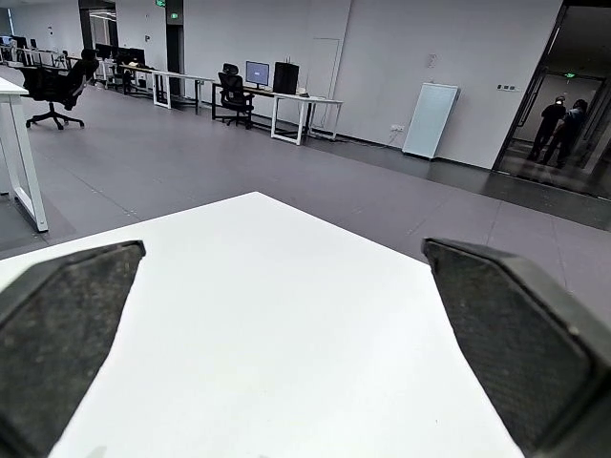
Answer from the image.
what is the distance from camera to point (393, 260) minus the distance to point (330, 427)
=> 210 millimeters
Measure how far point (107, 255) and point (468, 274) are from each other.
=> 97 millimeters
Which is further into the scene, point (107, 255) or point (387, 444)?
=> point (387, 444)
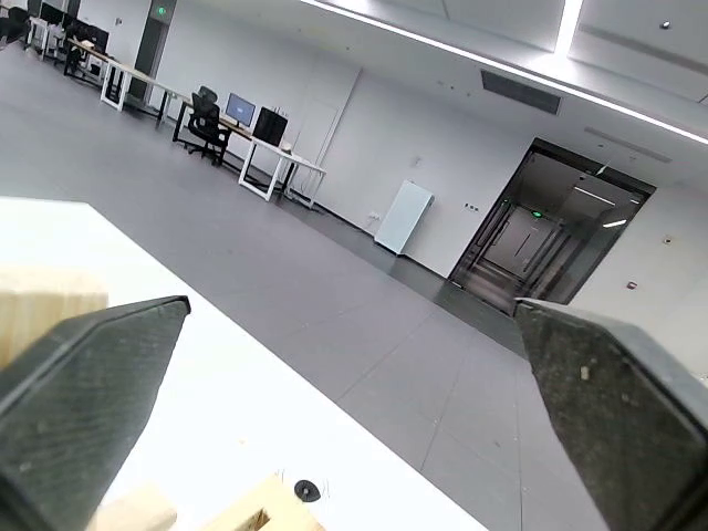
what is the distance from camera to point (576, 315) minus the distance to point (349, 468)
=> -335 millimeters
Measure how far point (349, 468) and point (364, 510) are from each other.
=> 49 millimeters
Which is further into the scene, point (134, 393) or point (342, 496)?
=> point (342, 496)
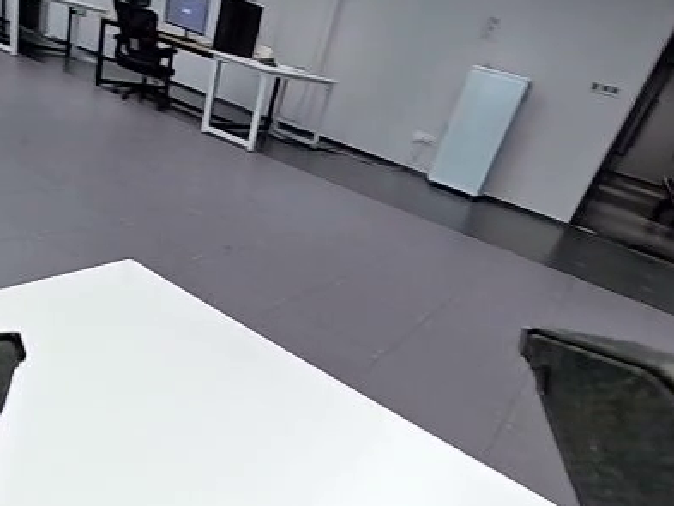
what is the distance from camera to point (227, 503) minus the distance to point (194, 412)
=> -70 millimeters
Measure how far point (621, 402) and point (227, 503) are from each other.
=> 298 millimeters
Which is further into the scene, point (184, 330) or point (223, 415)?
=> point (184, 330)
